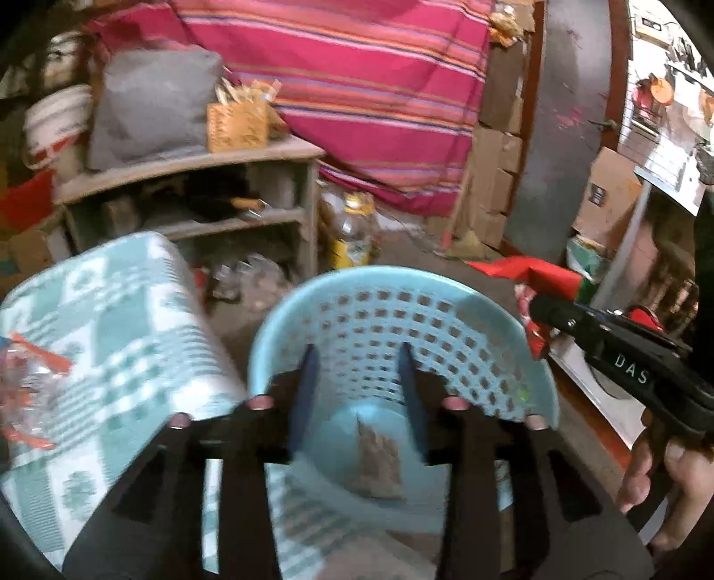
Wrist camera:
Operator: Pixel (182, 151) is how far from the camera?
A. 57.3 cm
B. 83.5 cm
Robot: A.
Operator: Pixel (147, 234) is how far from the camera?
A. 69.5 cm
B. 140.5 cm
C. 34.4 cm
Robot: C.
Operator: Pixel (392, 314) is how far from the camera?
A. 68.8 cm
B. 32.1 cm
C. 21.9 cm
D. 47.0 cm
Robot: B.
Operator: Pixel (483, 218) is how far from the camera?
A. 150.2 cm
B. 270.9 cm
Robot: A.
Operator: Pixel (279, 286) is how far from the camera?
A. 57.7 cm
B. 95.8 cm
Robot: B.
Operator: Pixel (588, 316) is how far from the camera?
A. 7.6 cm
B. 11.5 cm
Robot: B.
